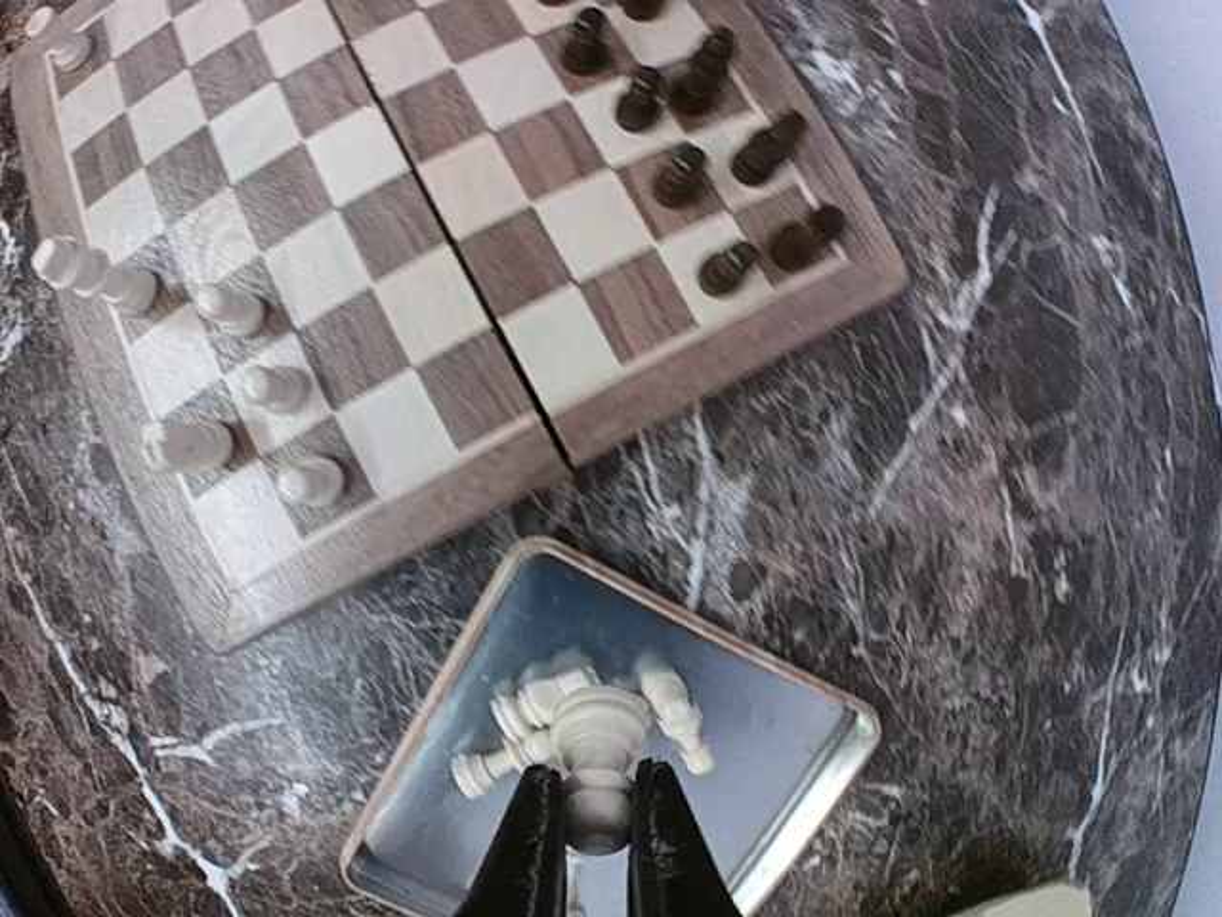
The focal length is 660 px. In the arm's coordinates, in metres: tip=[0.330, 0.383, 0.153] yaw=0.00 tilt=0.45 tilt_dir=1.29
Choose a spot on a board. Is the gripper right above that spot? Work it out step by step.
Board: pixel (392, 170)
Spot straight below the gripper: (547, 599)
Error right in the picture ≈ -0.052 m
Error up in the picture ≈ 0.147 m
Picture right, in the arm's axes = (cos(yaw), sin(yaw)) = (cos(0.00), sin(0.00)) = (1.000, 0.000)
Picture up, in the arm's axes = (-sin(yaw), cos(yaw)) = (0.000, 1.000)
Move = error right * picture right + error up * picture up = -0.052 * (1.000, 0.000) + 0.147 * (0.000, 1.000) = (-0.052, 0.147) m
Target = tip + move = (0.330, 0.383) + (-0.052, 0.147) = (0.278, 0.530) m
Distance to move = sqrt((-0.052)^2 + 0.147^2) = 0.156 m
Lined up (within 0.02 m)? 0.156 >= 0.02, so no
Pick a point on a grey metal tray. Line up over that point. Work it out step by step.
Grey metal tray: pixel (791, 736)
Spot straight below the gripper: (547, 599)
Error right in the picture ≈ 0.098 m
Error up in the picture ≈ -0.065 m
Picture right, in the arm's axes = (cos(yaw), sin(yaw)) = (cos(0.00), sin(0.00)) = (1.000, 0.000)
Picture up, in the arm's axes = (-sin(yaw), cos(yaw)) = (0.000, 1.000)
Move = error right * picture right + error up * picture up = 0.098 * (1.000, 0.000) + (-0.065) * (0.000, 1.000) = (0.098, -0.065) m
Target = tip + move = (0.330, 0.383) + (0.098, -0.065) = (0.428, 0.318) m
Distance to move = sqrt(0.098^2 + (-0.065)^2) = 0.118 m
Already lined up (within 0.02 m)? 0.118 >= 0.02, so no
